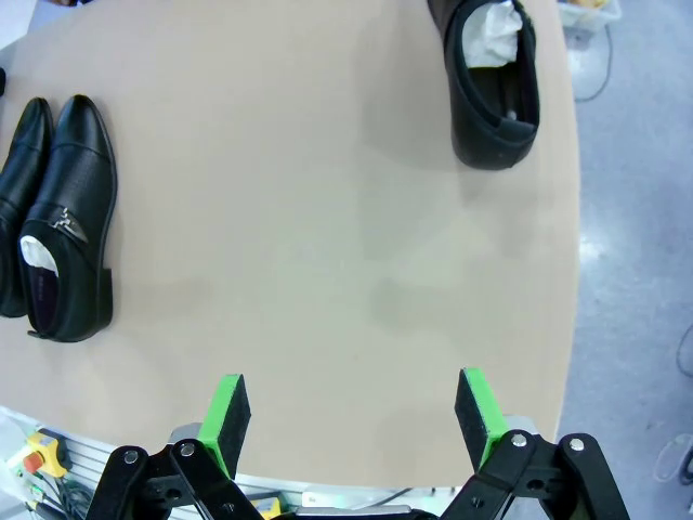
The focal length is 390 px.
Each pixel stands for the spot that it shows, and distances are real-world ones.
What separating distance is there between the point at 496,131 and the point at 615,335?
1313mm

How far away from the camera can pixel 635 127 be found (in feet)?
3.593

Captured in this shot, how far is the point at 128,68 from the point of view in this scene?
36.2cm

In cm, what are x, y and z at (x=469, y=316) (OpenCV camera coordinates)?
(11.4, 4.6, 35.1)

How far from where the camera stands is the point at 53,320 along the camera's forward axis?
1.007ft

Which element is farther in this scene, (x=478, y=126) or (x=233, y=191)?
(x=233, y=191)

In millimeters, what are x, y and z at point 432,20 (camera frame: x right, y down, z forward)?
(84, -239, 324)

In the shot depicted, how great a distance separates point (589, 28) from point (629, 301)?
1.008 metres

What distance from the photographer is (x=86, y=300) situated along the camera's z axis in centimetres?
34.2

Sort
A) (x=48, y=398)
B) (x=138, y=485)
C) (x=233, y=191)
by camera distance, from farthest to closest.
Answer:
(x=48, y=398)
(x=233, y=191)
(x=138, y=485)

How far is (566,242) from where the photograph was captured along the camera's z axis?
333 millimetres

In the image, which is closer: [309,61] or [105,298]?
[309,61]

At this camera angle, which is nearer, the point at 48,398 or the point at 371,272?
the point at 371,272

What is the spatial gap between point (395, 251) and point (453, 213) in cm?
6.2

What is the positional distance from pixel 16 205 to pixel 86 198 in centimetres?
11.2

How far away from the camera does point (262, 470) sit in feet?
1.291

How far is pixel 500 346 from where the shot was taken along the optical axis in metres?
0.351

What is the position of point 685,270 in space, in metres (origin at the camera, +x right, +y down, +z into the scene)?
(1.312, 0.013, 1.109)

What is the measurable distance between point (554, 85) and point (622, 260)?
1.141 metres

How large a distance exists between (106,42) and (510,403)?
24.17 inches

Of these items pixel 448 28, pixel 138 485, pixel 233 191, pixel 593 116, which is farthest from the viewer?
pixel 593 116

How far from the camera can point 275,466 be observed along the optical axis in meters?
0.391

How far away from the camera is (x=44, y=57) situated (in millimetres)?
374
